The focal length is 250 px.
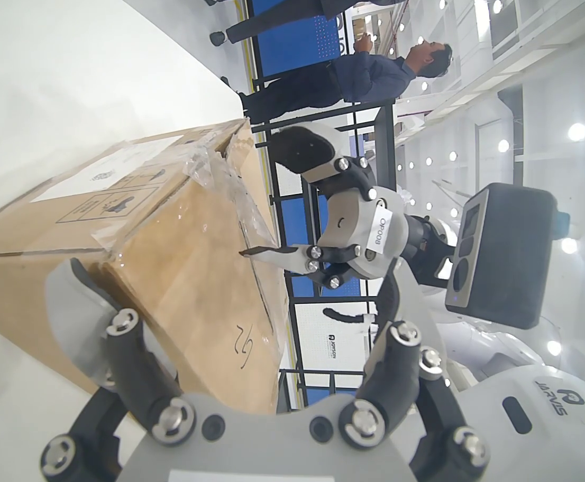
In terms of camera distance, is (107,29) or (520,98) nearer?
(107,29)

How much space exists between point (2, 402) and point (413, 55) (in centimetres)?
222.1

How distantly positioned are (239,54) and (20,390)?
3283 mm

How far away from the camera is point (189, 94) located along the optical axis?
463 millimetres

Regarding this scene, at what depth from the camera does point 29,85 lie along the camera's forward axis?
190 millimetres

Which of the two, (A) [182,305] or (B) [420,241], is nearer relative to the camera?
(A) [182,305]

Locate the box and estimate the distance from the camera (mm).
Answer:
(183, 251), 134 mm

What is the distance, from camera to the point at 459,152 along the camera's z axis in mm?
5220

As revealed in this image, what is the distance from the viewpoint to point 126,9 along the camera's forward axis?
1.018 feet

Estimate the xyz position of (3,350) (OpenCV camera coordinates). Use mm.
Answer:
(-219, 83, 156)

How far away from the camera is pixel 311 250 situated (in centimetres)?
18.7

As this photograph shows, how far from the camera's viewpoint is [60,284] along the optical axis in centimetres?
7.1

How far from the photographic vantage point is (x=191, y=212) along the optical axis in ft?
0.466

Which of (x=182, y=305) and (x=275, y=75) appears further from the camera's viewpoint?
(x=275, y=75)

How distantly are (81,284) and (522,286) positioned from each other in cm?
17.7

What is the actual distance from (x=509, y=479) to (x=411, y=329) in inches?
17.76

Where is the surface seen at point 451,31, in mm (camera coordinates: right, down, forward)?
(2657, -3492, 4273)

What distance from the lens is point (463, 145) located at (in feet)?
16.898
